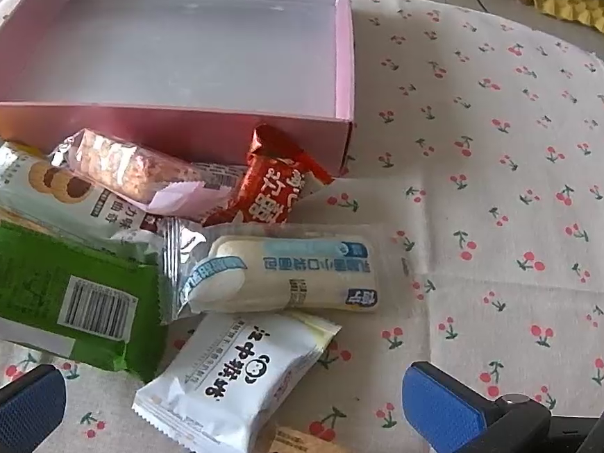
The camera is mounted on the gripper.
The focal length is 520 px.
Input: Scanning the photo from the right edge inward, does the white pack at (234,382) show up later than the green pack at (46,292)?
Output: no
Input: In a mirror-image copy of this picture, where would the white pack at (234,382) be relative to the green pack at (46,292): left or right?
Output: left
